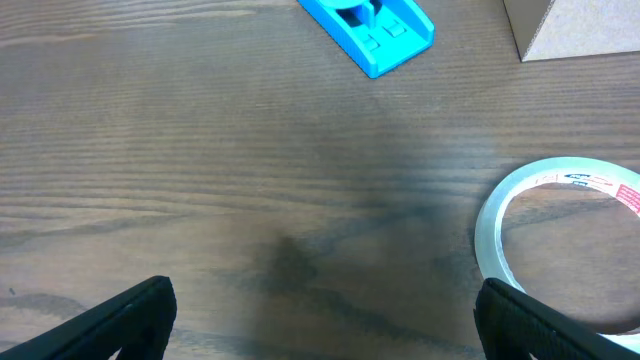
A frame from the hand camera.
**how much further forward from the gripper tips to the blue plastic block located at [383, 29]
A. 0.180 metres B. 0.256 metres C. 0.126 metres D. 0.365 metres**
A.

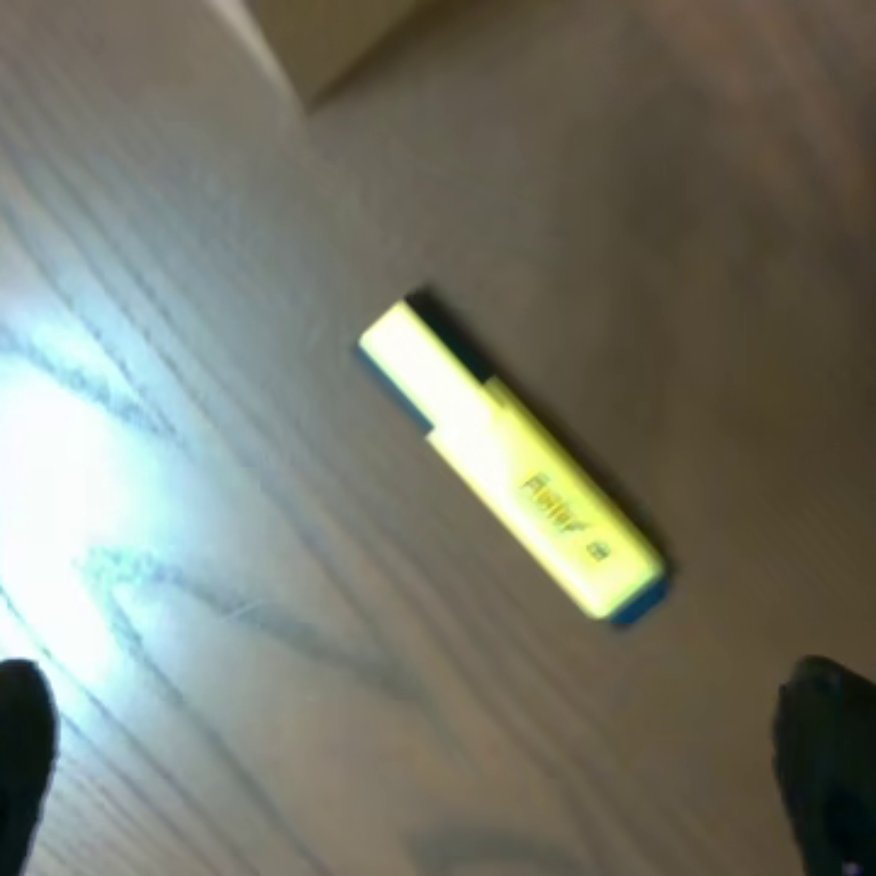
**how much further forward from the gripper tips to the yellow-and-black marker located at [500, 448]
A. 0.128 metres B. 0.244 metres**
A.

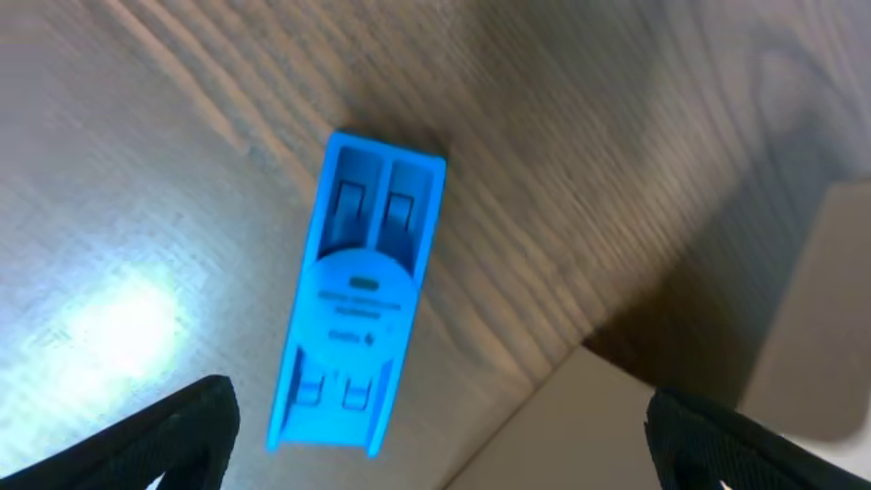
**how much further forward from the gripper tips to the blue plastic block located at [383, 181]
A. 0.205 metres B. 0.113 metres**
B.

